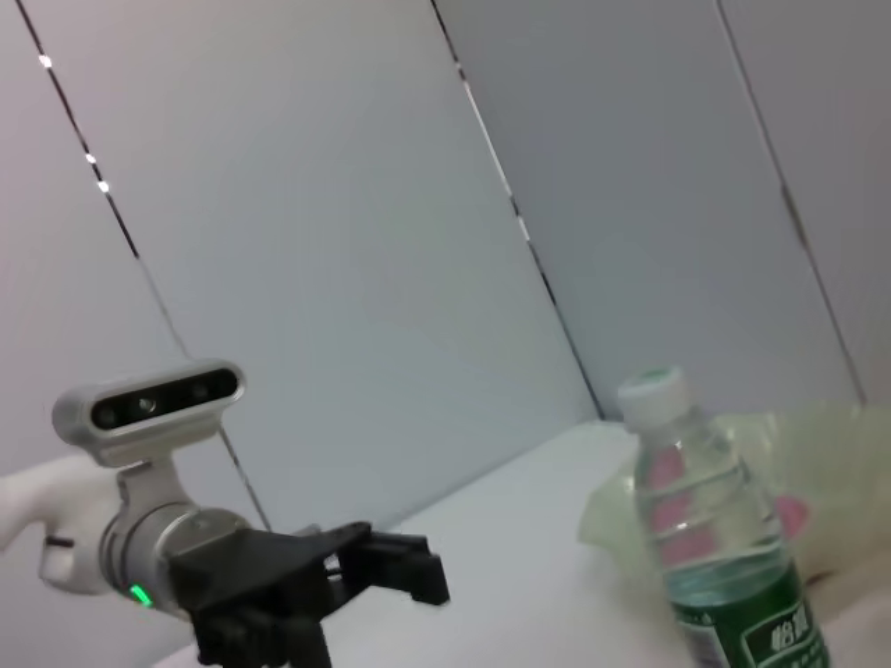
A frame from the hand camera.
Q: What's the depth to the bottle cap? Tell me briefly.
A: About 36.8 cm.
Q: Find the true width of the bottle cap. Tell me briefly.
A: The bottle cap: about 2.9 cm.
